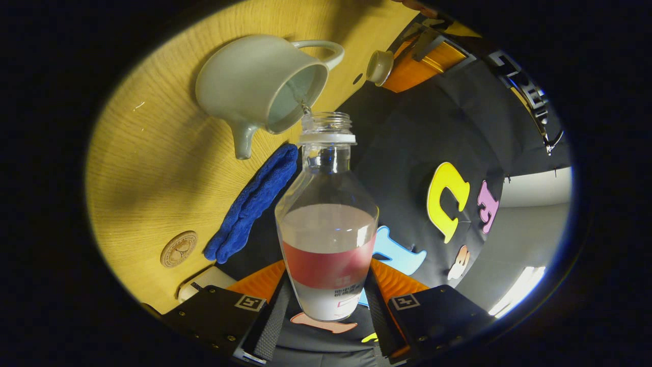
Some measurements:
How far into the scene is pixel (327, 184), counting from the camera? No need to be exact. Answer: Approx. 8 centimeters
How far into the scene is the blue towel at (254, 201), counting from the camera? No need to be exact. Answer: Approx. 31 centimeters
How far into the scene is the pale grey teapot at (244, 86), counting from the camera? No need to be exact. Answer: Approx. 7 centimeters
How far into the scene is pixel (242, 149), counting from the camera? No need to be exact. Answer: Approx. 10 centimeters
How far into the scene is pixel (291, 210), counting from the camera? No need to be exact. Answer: Approx. 8 centimeters
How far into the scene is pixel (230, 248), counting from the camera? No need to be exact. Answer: Approx. 28 centimeters
